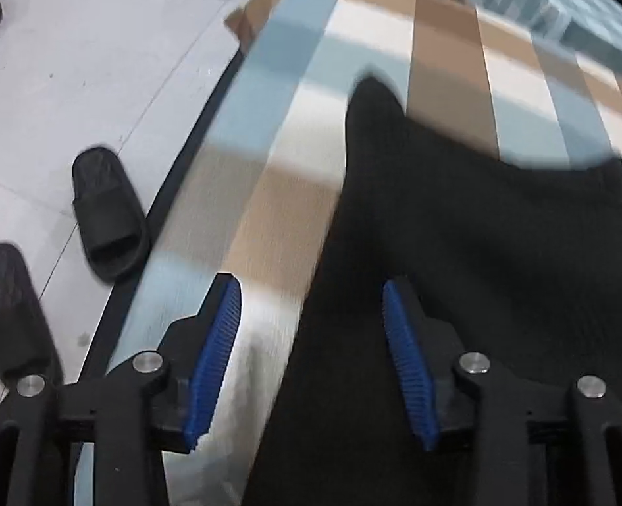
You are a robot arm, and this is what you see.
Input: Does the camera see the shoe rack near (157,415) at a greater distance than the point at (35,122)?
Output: I can't tell, because I don't see any shoe rack.
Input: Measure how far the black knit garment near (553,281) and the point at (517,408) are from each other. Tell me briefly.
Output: Straight line: 16.1 cm.
